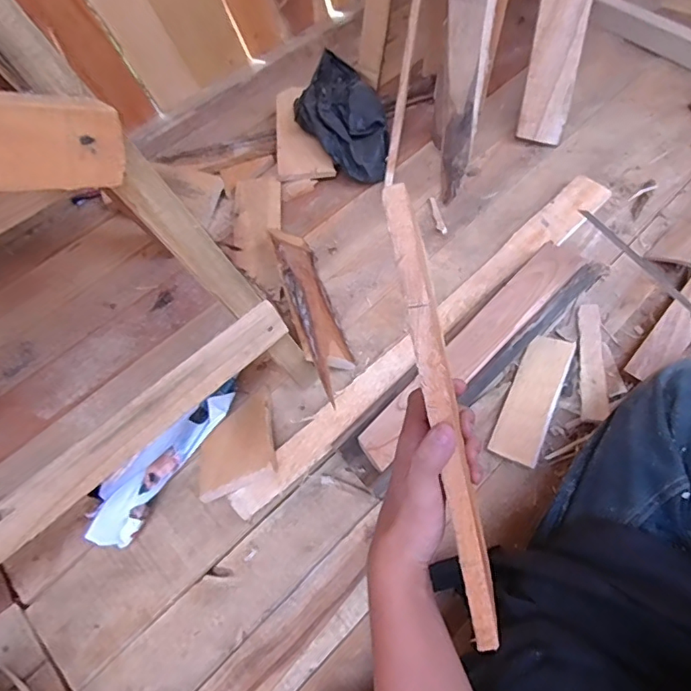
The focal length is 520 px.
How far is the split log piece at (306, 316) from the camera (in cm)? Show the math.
Opposite edges: (268, 232), (334, 404)
Actual span ≈ 25.5 cm
Span in pixels = √((334 − 268)² + (404 − 232)²) = 184 px
Depth = focal length × actual span / span in pixels = 520 × 25.5 / 184 = 72.1 cm
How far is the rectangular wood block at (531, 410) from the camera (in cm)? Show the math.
Opposite edges: (551, 337), (509, 460)
Actual span ≈ 17.0 cm
Span in pixels = √((551 − 509)² + (460 − 337)²) = 130 px
Depth = focal length × actual span / span in pixels = 520 × 17.0 / 130 = 68.0 cm
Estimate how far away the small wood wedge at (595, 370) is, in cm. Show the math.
Opposite edges: (590, 304), (595, 422)
Actual span ≈ 15.9 cm
Span in pixels = √((595 − 590)² + (422 − 304)²) = 118 px
Depth = focal length × actual span / span in pixels = 520 × 15.9 / 118 = 70.1 cm
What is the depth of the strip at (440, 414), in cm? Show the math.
Opposite edges: (393, 184), (493, 650)
Actual span ≈ 29.1 cm
Span in pixels = √((493 − 393)² + (650 − 184)²) = 477 px
Depth = focal length × actual span / span in pixels = 520 × 29.1 / 477 = 31.7 cm
